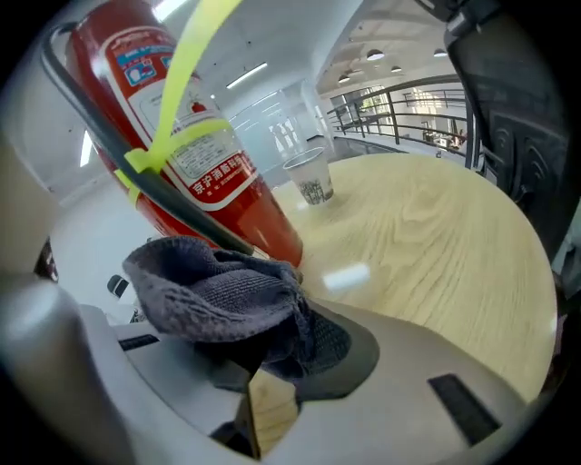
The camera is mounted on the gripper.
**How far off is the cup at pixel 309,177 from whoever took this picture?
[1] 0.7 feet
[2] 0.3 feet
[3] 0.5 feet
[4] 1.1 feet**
[1]

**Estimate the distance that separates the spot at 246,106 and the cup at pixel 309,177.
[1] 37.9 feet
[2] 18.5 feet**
[2]

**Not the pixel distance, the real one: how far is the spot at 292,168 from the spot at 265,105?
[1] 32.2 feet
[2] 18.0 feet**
[2]

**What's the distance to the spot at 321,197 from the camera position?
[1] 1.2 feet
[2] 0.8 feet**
[2]

